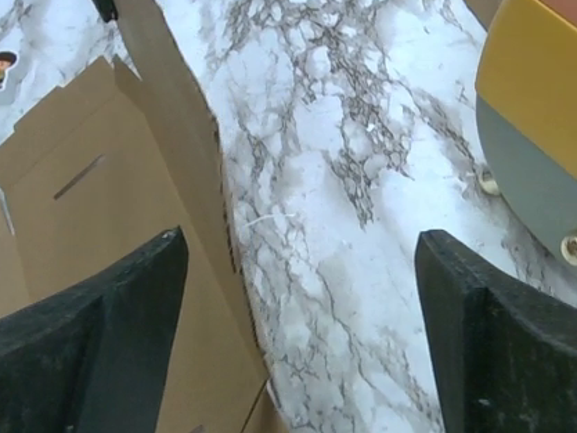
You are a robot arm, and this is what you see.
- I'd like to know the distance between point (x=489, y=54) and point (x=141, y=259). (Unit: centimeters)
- Just about 25.2 cm.
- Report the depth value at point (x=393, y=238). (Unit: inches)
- That's 15.3 in.
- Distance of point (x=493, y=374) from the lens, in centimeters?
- Roughly 8.4 cm.
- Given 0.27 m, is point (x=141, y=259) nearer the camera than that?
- Yep
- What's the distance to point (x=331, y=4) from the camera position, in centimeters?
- Roughly 50.8 cm from the viewpoint.
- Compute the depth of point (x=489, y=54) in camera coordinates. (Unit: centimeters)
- Roughly 29.8 cm from the viewpoint.
